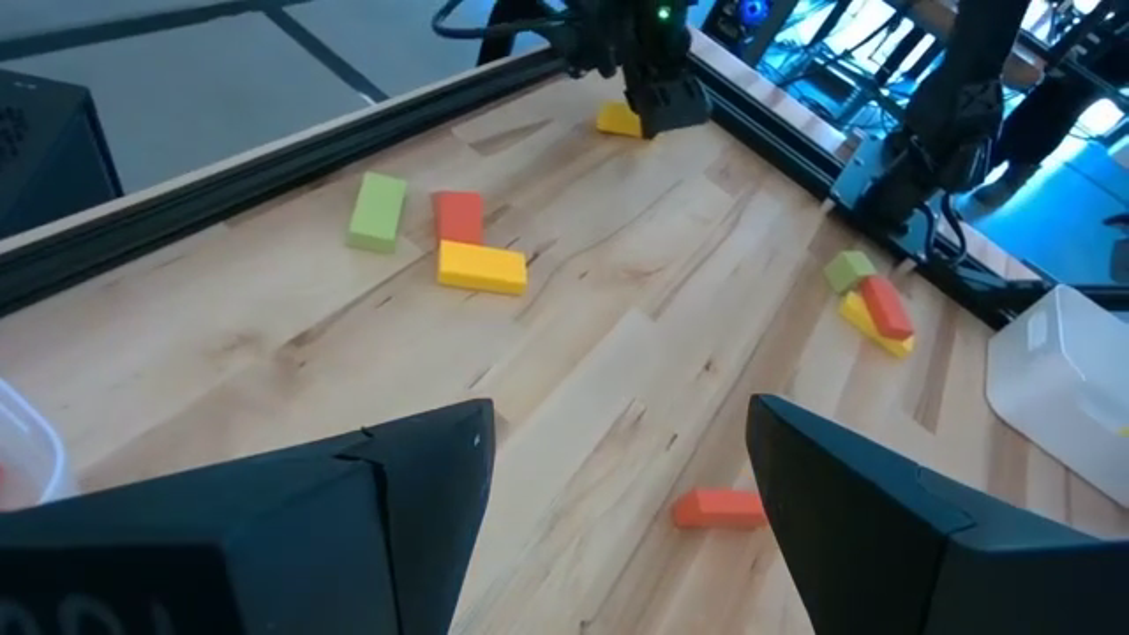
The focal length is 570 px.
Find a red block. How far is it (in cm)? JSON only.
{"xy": [879, 293], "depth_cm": 52.7}
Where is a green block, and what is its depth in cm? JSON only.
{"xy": [374, 221], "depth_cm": 38.4}
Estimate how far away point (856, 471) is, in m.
0.07
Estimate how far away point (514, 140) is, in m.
0.51
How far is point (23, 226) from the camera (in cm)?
61.0
